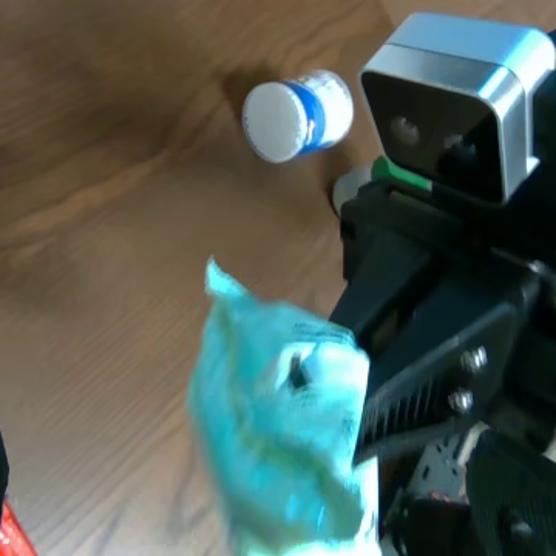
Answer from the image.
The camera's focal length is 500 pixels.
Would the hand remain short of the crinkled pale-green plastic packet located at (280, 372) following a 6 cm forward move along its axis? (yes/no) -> no
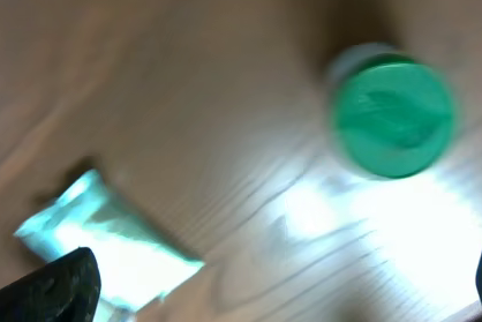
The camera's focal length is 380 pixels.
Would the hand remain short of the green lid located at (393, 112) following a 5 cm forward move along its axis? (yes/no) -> yes
